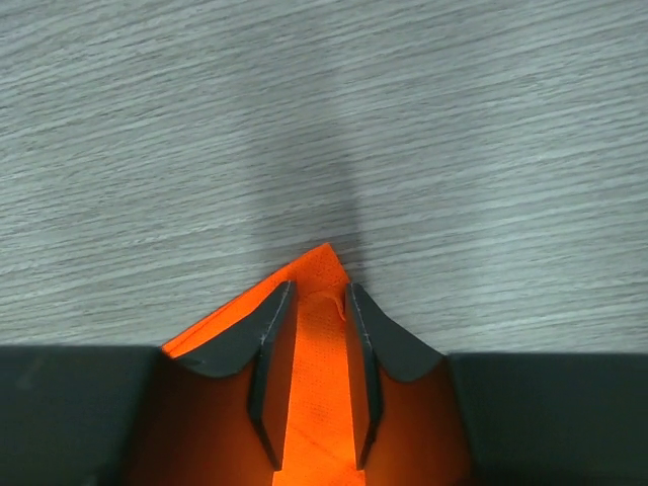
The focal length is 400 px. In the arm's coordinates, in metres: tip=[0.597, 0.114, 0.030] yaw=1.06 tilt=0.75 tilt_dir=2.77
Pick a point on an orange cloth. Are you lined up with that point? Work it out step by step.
Orange cloth: pixel (318, 455)
Where the gripper would land, going straight down: (318, 289)
Offset right in the image ≈ -0.001 m
Offset up in the image ≈ -0.073 m
Image right, in the arm's axes = (cos(yaw), sin(yaw)) = (cos(1.06), sin(1.06)) = (0.489, 0.872)
Image up, in the arm's axes = (-sin(yaw), cos(yaw)) = (-0.872, 0.489)
Move = offset right * image right + offset up * image up = -0.001 * (0.489, 0.872) + (-0.073) * (-0.872, 0.489) = (0.063, -0.037) m
Target = tip + move = (0.597, 0.114) + (0.063, -0.037) = (0.660, 0.077) m
Length of the move = sqrt(0.063^2 + (-0.037)^2) = 0.073 m
Lined up (within 0.02 m)? 0.073 >= 0.02, so no
